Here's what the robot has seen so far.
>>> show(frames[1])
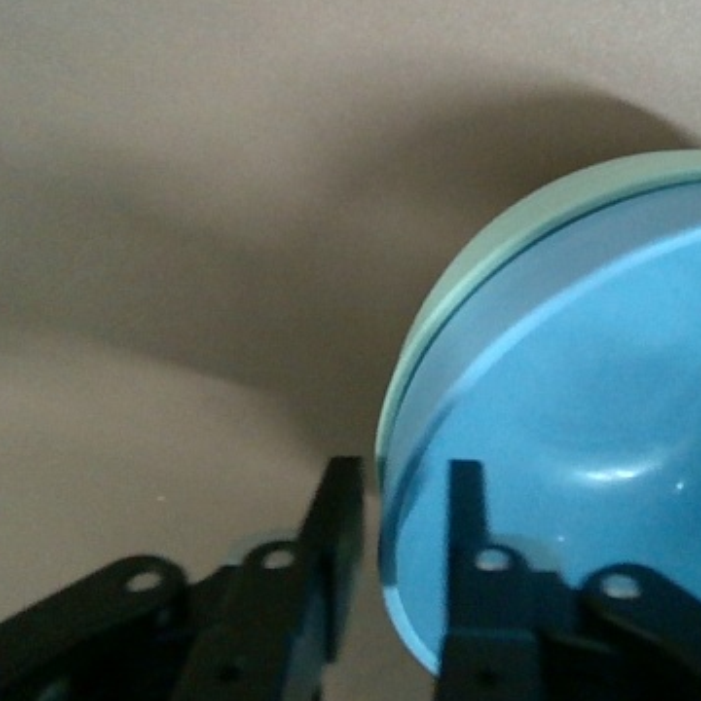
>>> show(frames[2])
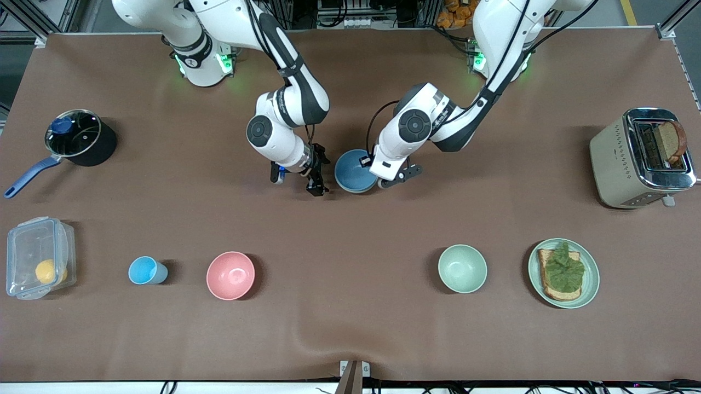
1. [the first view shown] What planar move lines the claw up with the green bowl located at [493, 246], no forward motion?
1.8 centimeters right and 6.4 centimeters up.
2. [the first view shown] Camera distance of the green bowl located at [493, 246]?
Depth: 13.6 centimeters.
